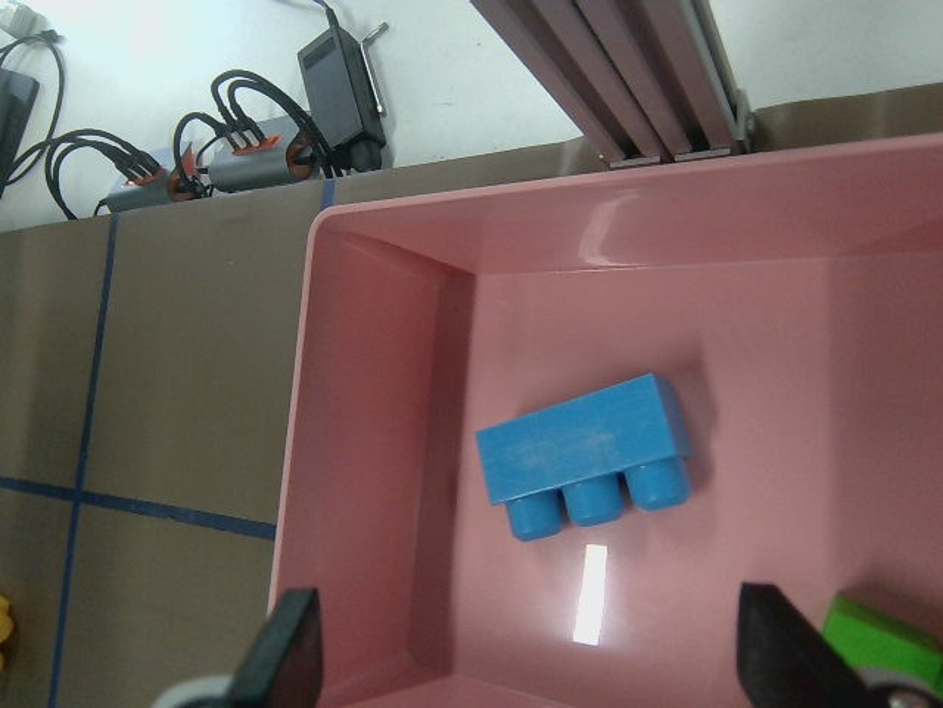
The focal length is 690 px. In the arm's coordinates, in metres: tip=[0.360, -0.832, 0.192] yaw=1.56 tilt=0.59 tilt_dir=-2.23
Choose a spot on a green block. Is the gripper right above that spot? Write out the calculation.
Green block: at (873, 640)
Going straight down, the gripper lands at: (692, 553)
Error right in the picture ≈ 0.069 m
Error up in the picture ≈ -0.030 m
Picture right, in the arm's axes = (cos(yaw), sin(yaw)) = (cos(1.56), sin(1.56)) = (0.011, 1.000)
Picture up, in the arm's axes = (-sin(yaw), cos(yaw)) = (-1.000, 0.011)
Move = error right · picture right + error up · picture up = 0.069 · (0.011, 1.000) + (-0.030) · (-1.000, 0.011) = (0.031, 0.069) m
Goal = tip + move = (0.360, -0.832) + (0.031, 0.069) = (0.391, -0.763) m
Distance to move = √(0.031² + 0.069²) = 0.076 m
Lined up (within 0.02 m)? 0.076 ≥ 0.02, so no
